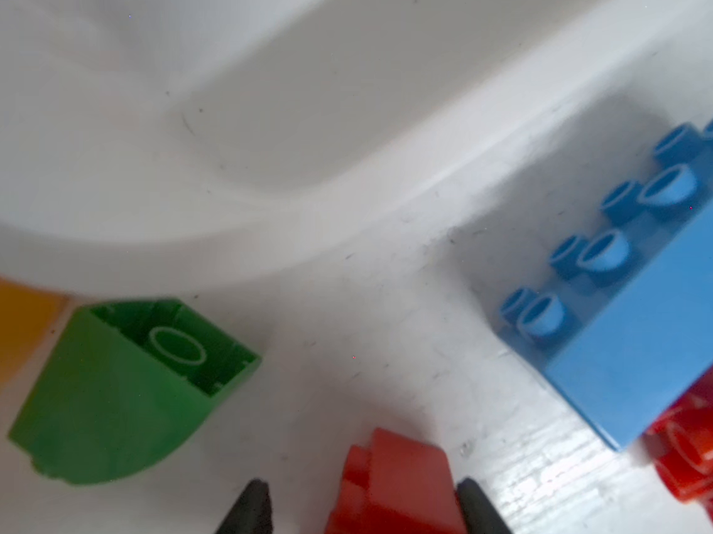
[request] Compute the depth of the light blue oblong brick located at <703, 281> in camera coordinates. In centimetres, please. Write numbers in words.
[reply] Seven centimetres
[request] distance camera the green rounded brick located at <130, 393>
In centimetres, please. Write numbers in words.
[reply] Eight centimetres
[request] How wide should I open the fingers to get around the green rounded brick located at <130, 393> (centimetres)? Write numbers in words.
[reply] Three centimetres
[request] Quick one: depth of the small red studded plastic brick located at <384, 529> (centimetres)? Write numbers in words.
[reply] Eight centimetres
